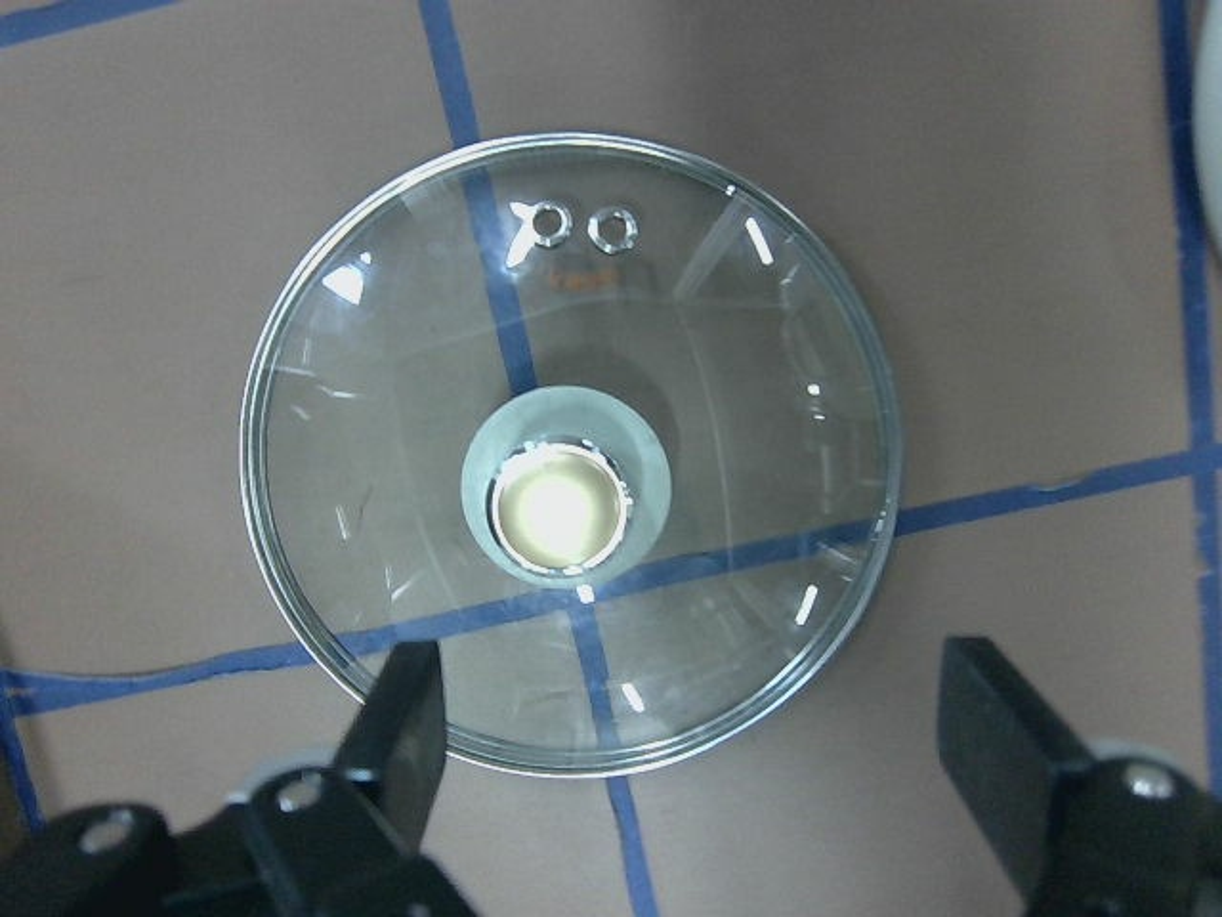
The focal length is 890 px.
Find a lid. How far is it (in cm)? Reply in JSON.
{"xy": [569, 428], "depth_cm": 28.8}
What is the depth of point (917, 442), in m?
0.320
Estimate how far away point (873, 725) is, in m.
0.342
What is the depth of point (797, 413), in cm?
31.7
